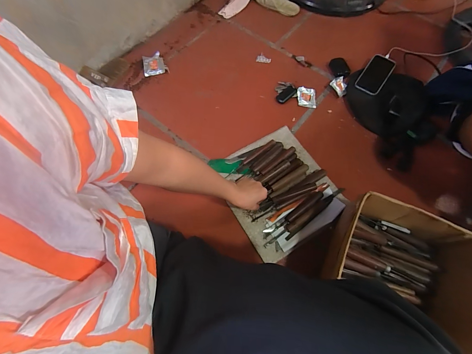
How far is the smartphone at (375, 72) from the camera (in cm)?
79.7
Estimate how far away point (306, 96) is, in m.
0.772
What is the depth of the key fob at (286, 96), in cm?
76.7
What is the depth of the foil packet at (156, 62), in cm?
82.5
